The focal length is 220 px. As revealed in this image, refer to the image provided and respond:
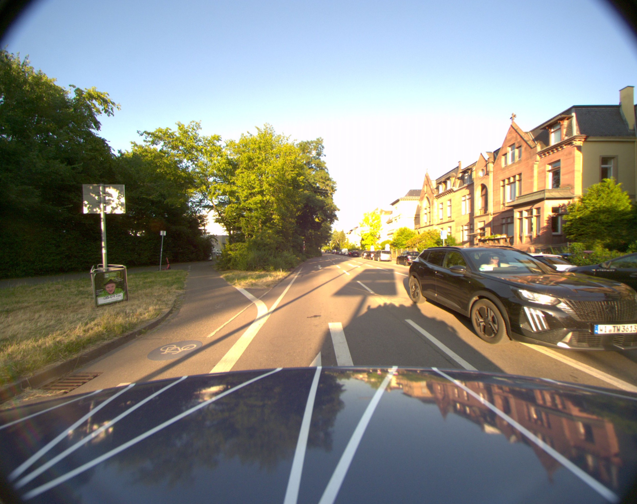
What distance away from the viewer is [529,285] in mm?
3671

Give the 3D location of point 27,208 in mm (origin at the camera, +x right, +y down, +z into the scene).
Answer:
(-15692, -2470, 11994)

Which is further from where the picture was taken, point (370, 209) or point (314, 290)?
point (370, 209)

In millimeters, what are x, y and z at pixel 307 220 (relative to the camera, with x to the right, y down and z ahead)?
(-2113, -5951, 39159)

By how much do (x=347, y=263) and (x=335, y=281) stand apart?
15.5 meters

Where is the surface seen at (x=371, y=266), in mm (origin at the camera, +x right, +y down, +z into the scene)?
(4852, 1117, 20857)

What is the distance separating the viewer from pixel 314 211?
36752 millimetres

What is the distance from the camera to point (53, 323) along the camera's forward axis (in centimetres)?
497

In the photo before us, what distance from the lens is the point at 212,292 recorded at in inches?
353

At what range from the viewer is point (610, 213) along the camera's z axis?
14.2 meters

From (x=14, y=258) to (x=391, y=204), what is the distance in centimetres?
6021

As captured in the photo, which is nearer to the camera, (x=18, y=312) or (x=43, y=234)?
(x=18, y=312)

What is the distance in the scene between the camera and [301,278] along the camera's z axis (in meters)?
13.8

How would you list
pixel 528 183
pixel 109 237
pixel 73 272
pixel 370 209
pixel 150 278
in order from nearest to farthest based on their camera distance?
pixel 150 278, pixel 73 272, pixel 109 237, pixel 528 183, pixel 370 209

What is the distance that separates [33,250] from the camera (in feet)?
41.0

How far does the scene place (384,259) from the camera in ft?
99.3

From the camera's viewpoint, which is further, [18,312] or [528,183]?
[528,183]

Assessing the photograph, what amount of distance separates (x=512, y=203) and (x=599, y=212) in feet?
30.3

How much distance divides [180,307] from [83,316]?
205 centimetres

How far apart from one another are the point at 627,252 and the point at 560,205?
672 centimetres

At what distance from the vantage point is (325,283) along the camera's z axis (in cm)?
1099

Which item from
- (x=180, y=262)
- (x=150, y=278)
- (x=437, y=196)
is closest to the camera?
(x=150, y=278)

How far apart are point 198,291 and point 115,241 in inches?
548
